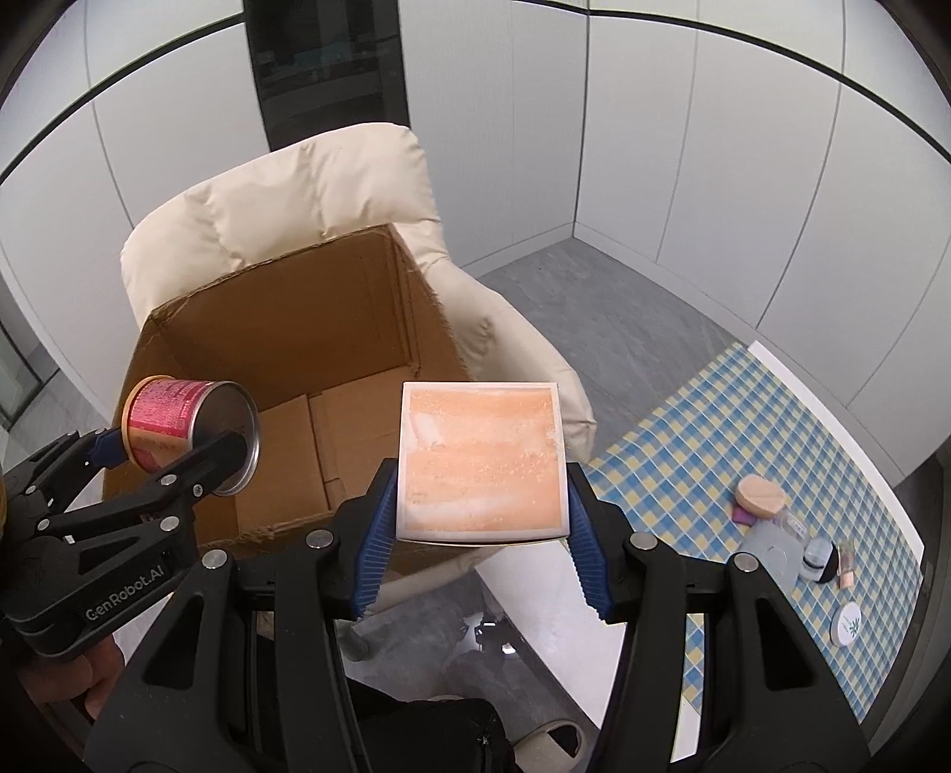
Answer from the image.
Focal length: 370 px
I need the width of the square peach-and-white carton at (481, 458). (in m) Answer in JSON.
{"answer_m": 0.049}
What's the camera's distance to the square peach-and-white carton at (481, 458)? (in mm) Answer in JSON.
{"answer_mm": 105}
